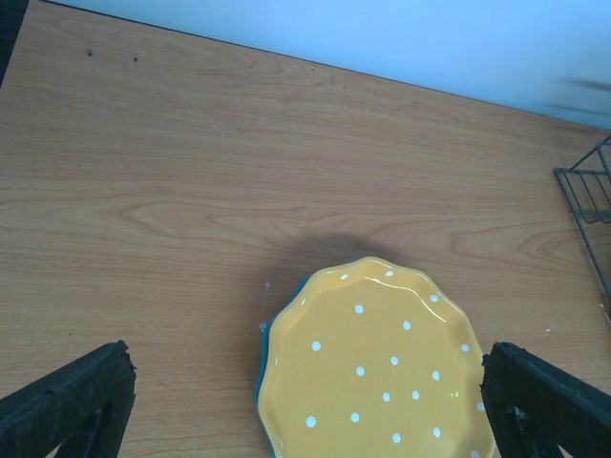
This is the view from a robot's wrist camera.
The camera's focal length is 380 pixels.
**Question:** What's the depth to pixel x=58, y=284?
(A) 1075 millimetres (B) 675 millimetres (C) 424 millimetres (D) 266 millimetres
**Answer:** (D)

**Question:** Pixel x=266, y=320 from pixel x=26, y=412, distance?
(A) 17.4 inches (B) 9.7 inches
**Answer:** (B)

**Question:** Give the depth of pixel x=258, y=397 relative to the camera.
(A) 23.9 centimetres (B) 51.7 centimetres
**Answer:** (A)

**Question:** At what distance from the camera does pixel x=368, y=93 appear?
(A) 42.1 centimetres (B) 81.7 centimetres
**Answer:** (A)

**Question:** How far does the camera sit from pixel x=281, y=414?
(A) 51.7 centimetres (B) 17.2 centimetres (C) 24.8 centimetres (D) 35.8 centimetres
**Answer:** (C)

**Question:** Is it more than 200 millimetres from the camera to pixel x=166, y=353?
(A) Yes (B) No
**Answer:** (A)

